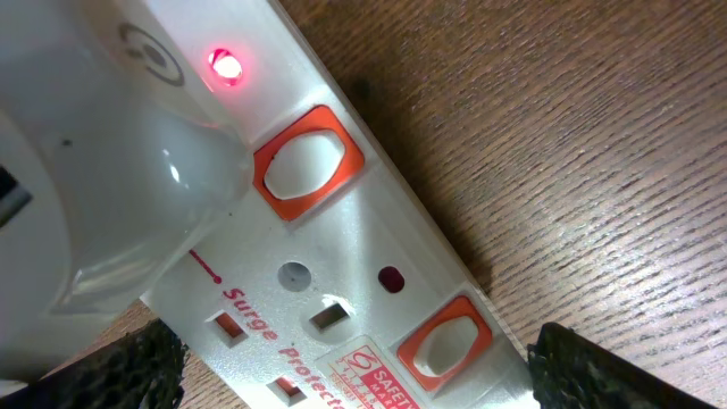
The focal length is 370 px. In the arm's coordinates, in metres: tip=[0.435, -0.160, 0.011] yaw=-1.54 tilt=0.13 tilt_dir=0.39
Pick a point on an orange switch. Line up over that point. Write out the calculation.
Orange switch: pixel (448, 342)
Where the gripper would land: (359, 338)
Gap right in the image ~ 0.021 m
Gap up in the image ~ 0.004 m
Image right, in the arm's axes = (cos(yaw), sin(yaw)) = (cos(-1.54), sin(-1.54)) = (0.031, -1.000)
Image up, in the arm's axes = (-sin(yaw), cos(yaw)) = (1.000, 0.031)
Move = gap right * image right + gap up * image up = 0.021 * (0.031, -1.000) + 0.004 * (1.000, 0.031) = (0.005, -0.021) m
Target = tip + move = (0.435, -0.160) + (0.005, -0.021) = (0.440, -0.181) m
Length of the move = sqrt(0.005**2 + (-0.021)**2) = 0.022 m
Already lined up (within 0.02 m)? 0.022 >= 0.02, so no
